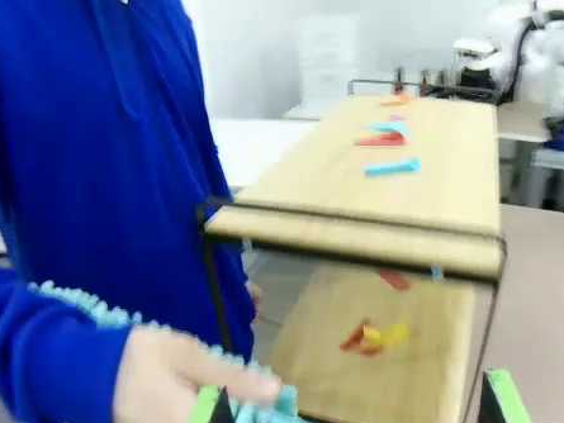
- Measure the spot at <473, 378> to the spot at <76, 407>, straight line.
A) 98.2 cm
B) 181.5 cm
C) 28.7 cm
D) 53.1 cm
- D
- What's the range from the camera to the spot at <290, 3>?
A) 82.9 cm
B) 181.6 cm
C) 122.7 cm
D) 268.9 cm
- D
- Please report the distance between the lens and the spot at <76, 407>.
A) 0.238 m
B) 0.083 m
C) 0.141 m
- A
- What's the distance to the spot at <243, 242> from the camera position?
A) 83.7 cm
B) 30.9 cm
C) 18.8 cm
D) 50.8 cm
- B
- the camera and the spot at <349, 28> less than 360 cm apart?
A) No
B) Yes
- B
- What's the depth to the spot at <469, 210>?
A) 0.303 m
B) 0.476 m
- A
